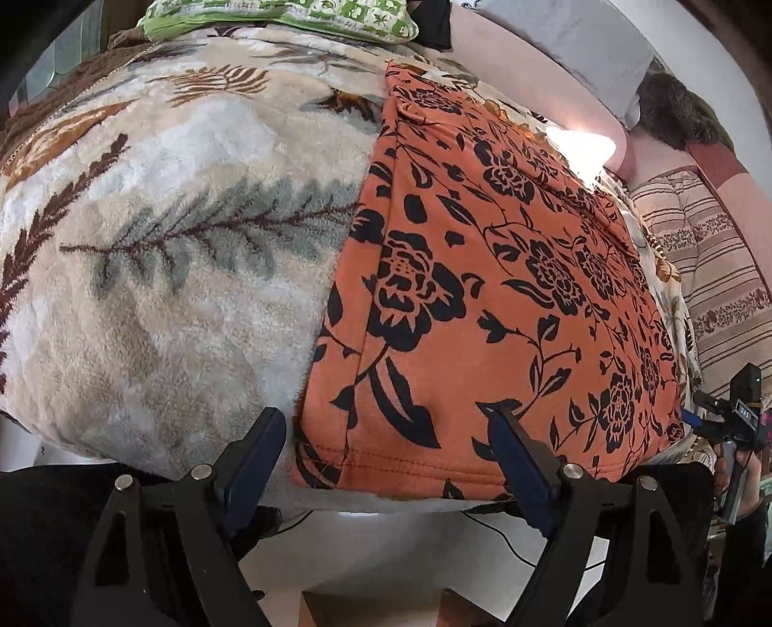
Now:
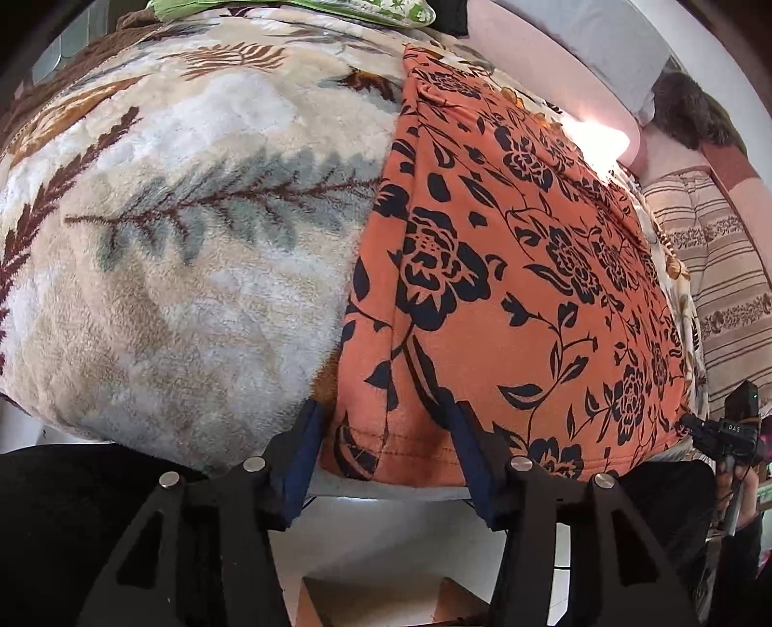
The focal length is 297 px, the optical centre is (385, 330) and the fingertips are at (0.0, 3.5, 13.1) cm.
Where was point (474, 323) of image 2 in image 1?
[449, 343]
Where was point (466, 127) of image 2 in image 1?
[445, 144]
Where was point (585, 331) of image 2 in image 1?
[567, 342]
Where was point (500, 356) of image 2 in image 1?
[476, 373]
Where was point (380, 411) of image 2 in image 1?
[342, 429]
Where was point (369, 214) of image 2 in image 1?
[346, 240]
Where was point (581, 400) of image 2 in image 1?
[564, 411]
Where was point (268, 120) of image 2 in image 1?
[250, 149]
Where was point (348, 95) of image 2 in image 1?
[328, 118]
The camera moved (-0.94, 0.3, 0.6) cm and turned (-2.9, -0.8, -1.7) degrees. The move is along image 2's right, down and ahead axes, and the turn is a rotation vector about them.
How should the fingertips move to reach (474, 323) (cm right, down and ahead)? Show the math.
In image 1: (449, 343)
Lens distortion: too large to triangulate
Estimated depth ≈ 14.0 cm
Right of the camera = (x - centre x) × depth / focal length = (474 - 385) × 14.0 / 297 = 4.2 cm
Down from the camera = (y - centre y) × depth / focal length = (323 - 330) × 14.0 / 297 = -0.3 cm
Offset = (right, down, depth) - fingertips = (4.2, -0.3, 14.0) - (0.0, 3.5, 13.1) = (4.2, -3.8, 0.9) cm
Between the fingers? no
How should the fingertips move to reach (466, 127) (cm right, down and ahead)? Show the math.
In image 1: (445, 144)
Lens distortion: too large to triangulate
Estimated depth ≈ 21.1 cm
Right of the camera ≈ 7.2 cm
Down from the camera ≈ -18.1 cm
Offset = (right, down, depth) - fingertips = (7.2, -18.1, 21.1) - (0.0, 3.5, 13.1) = (7.2, -21.6, 8.0) cm
Between the fingers? no
